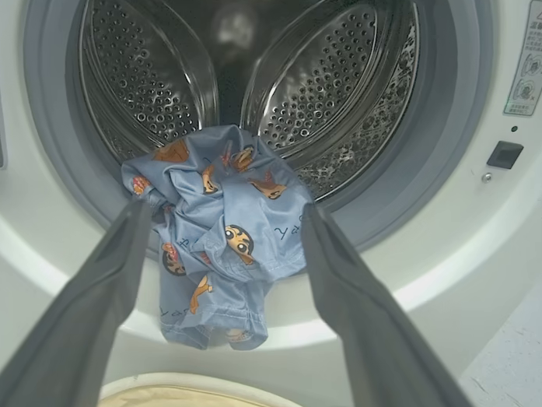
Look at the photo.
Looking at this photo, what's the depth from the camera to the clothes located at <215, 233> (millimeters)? 340 mm.
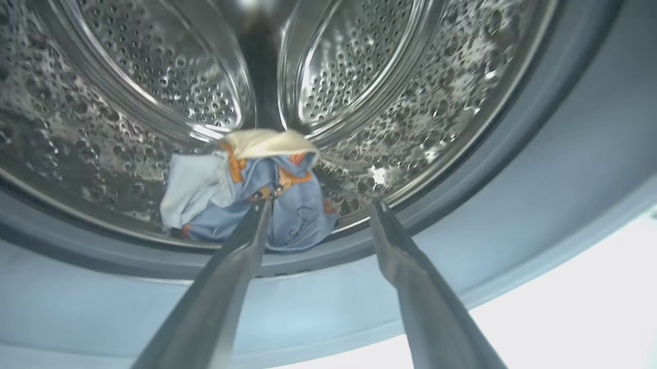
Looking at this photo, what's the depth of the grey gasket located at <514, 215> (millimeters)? 123 mm.
